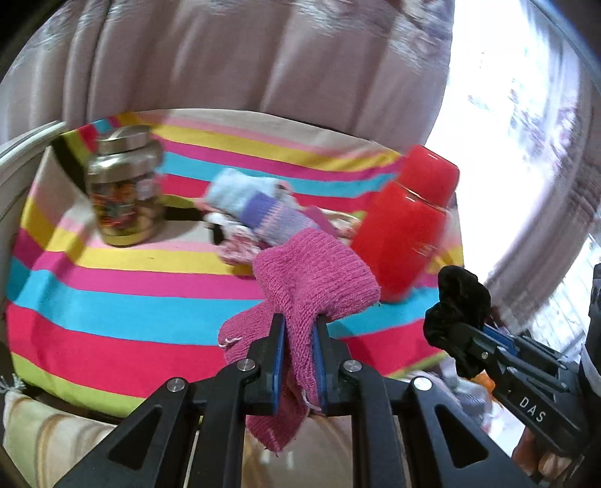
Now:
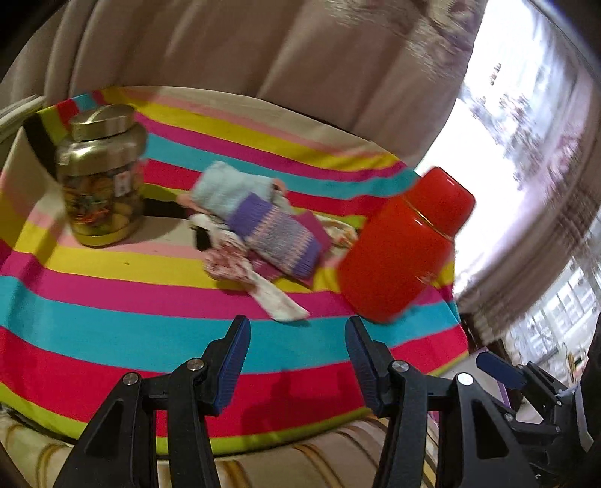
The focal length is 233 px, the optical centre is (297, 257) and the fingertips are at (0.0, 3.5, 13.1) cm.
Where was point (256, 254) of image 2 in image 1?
[265, 243]
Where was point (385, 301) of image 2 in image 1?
[392, 280]
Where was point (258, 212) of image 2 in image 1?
[265, 206]
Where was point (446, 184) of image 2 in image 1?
[430, 159]
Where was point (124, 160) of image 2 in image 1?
[146, 169]
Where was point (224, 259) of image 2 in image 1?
[235, 246]
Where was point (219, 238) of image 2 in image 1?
[232, 231]
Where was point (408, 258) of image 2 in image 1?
[405, 233]
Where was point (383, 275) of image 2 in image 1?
[386, 254]
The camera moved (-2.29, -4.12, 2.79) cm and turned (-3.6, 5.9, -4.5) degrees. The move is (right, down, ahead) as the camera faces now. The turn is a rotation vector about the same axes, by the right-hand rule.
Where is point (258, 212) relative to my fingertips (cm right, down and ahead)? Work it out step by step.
Match in image 1: (265, 206)
Lens distortion: small
Corrected for the turn = (265, 206) rotated by (3.6, -5.9, 4.5) degrees = (244, 186)
Shift in y = 186 - 212 = -26 px
Pixels from centre = 186 - 257 = -71 px
Depth = (focal length · move down - pixels from centre · move ahead) / shift = (233 · (-4.12) - (-71) · 2.79) / (-26) = (-959.96 - (-198.09)) / (-26) = -761.87 / (-26) = 29.3 cm
Right of the camera ≈ -5.0 cm
Down from the camera ≈ -5.8 cm
Offset = (right, down, depth) - fingertips = (-5.0, -5.8, 29.3) - (0.0, 3.5, 13.1) = (-5.0, -9.3, 16.2) cm
Would closing now pinch that exact spot? no
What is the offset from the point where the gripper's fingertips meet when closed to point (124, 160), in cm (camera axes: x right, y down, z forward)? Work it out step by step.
Match in image 1: (146, 169)
Lens distortion: large, but it mostly cancels out here
Corrected for the turn = (146, 169) rotated by (3.6, -5.9, 4.5) degrees = (113, 130)
Shift in y = 130 - 160 = -30 px
Pixels from centre = 130 - 257 = -127 px
Depth = (focal length · move down - pixels from centre · move ahead) / shift = (233 · (-4.12) - (-127) · 2.79) / (-30) = (-959.96 - (-354.33)) / (-30) = -605.63 / (-30) = 20.2 cm
Right of the camera ≈ -20.5 cm
Down from the camera ≈ -11.5 cm
Offset = (right, down, depth) - fingertips = (-20.5, -11.5, 20.2) - (0.0, 3.5, 13.1) = (-20.5, -15.0, 7.1) cm
Would closing now pinch that exact spot? no
